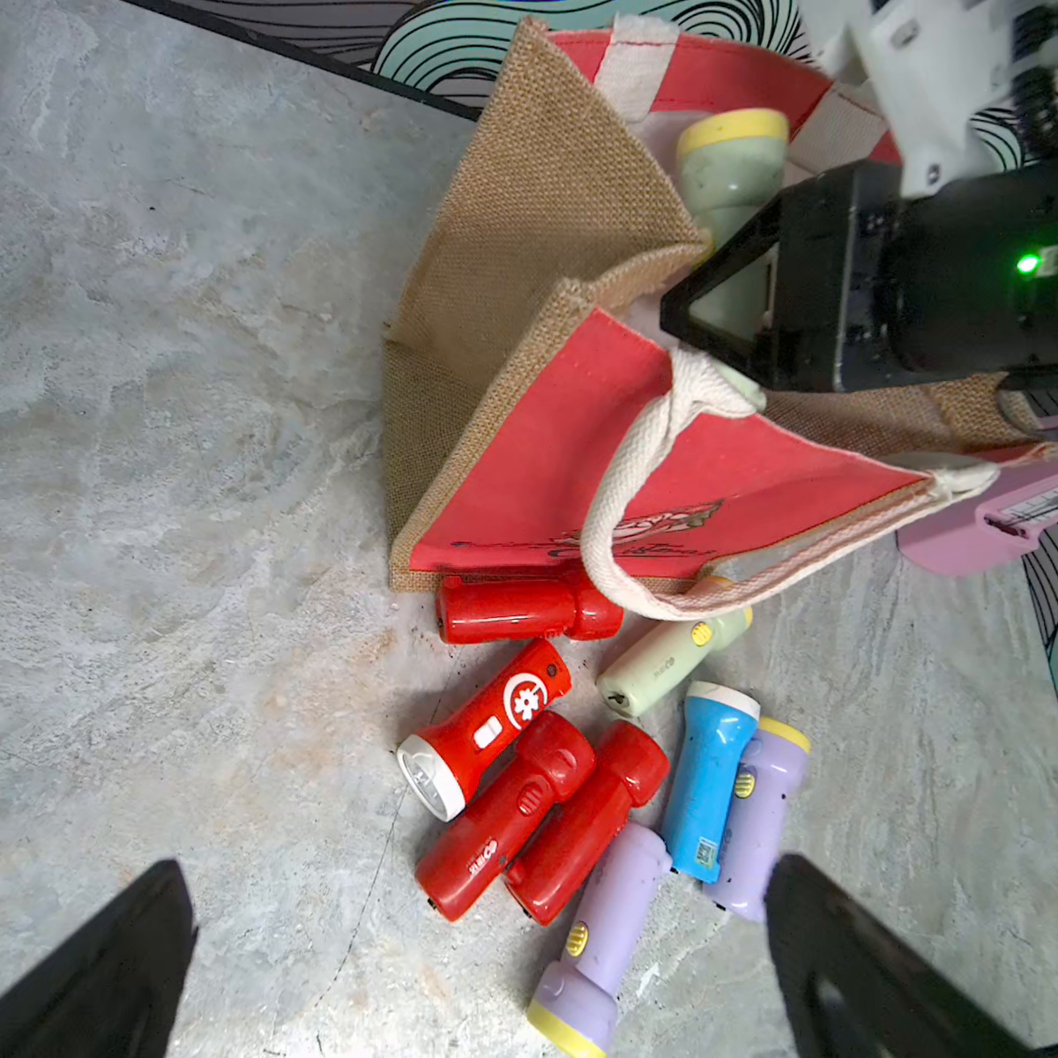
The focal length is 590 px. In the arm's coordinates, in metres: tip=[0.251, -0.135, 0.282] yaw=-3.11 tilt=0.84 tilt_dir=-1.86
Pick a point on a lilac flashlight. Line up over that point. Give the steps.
Lilac flashlight: pixel (778, 751)
Spot straight below the gripper: (317, 781)
Offset right in the image ≈ 0.303 m
Offset up in the image ≈ 0.014 m
Image right, in the arm's axes = (cos(yaw), sin(yaw)) = (cos(-3.11), sin(-3.11)) = (-1.000, -0.032)
Image up, in the arm's axes = (-sin(yaw), cos(yaw)) = (0.032, -1.000)
Move = offset right × image right + offset up × image up = 0.303 × (-1.000, -0.032) + 0.014 × (0.032, -1.000) = (-0.303, -0.024) m
Goal = tip + move = (0.251, -0.135) + (-0.303, -0.024) = (-0.052, -0.159) m
Length of the move = √((-0.303)² + (-0.024)²) = 0.304 m
Already lined up (within 0.02 m)? 0.304 ≥ 0.02, so no
